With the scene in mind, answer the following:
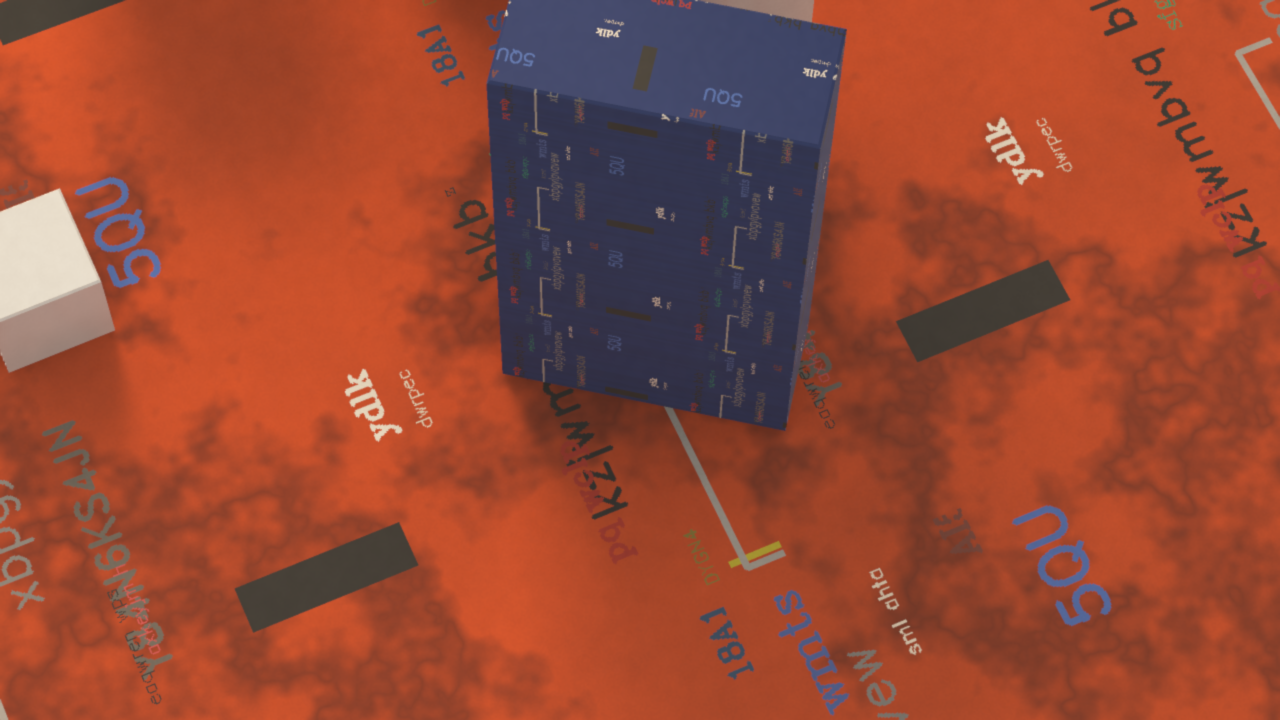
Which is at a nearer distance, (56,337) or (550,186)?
(550,186)

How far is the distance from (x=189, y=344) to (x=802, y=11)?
219mm

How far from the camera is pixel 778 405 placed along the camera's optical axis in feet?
3.505

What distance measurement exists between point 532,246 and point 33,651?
200 mm

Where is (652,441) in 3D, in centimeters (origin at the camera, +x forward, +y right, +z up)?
(108.3, 0.4, -2.5)

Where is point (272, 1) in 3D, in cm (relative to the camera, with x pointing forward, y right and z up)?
(114.9, -12.2, 11.9)

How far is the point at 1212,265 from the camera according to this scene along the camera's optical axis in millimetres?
1112

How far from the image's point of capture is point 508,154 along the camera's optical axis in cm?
95.9

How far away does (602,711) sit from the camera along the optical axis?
104.5cm

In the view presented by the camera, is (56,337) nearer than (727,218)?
No

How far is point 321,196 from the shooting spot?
1118 mm

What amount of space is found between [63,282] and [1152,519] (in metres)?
0.343

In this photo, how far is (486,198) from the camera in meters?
1.119

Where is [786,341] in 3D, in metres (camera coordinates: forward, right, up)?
(1.027, 0.043, 0.005)

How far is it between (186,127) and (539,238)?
0.586ft

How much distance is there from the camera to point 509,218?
99.4 cm

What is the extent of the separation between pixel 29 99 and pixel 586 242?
23.4 centimetres

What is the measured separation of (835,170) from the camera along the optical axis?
112.5 cm

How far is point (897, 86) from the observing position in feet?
3.735

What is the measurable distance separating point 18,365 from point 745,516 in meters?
0.233
